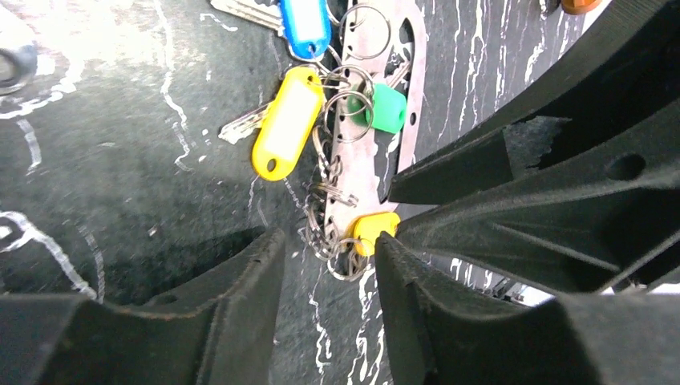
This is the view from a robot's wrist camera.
Please identify whether the blue tag at (310, 30) or the small yellow tag at (289, 120) is closer to the gripper's fingertips.
The small yellow tag.
Is the tool center point of the end effector to the left of the green key? (yes/no)
Yes.
Is it true that advancing the gripper 0.099 m would make its fingertips overshoot the green key? (yes/no)
Yes.
In the image, should the blue tag at (310, 30) move up or down to reach the green key?
Down.
